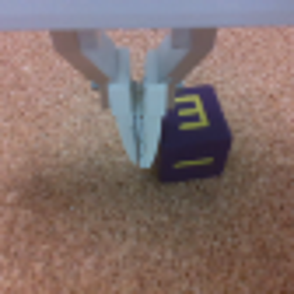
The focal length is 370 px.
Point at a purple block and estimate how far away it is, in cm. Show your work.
Location: (197, 141)
Edge pixels: (194, 89), (194, 176)
Size in the image = 176 - 89 = 87 px
Actual size ≈ 4.4 cm
Depth = focal length · actual size / size in the image = 370 · 4.4 / 87 = 18.7 cm
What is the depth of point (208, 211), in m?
0.188
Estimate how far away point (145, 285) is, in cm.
16.7
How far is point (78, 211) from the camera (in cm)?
19.0
